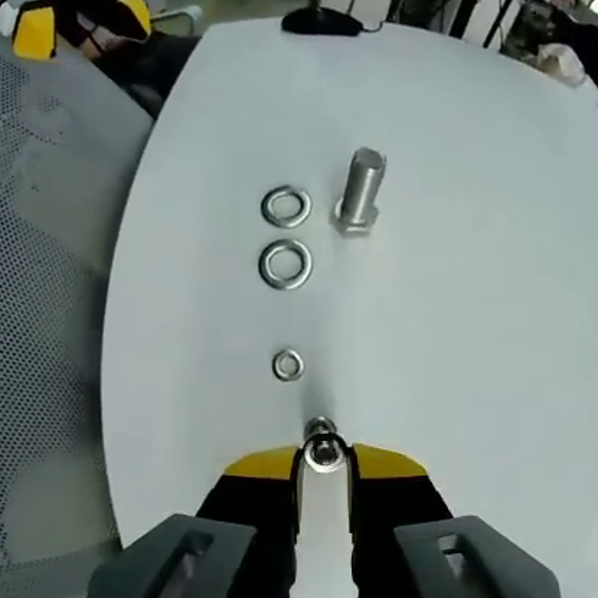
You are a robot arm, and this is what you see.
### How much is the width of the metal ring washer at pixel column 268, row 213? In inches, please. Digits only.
1.4

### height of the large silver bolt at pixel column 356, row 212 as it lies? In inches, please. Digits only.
2.7

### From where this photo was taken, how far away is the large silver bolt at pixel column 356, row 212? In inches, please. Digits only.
7.3

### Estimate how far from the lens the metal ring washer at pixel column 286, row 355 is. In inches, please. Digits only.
7.3

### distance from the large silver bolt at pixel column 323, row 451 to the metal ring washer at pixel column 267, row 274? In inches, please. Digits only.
4.7

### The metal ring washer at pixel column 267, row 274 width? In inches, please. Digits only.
1.3

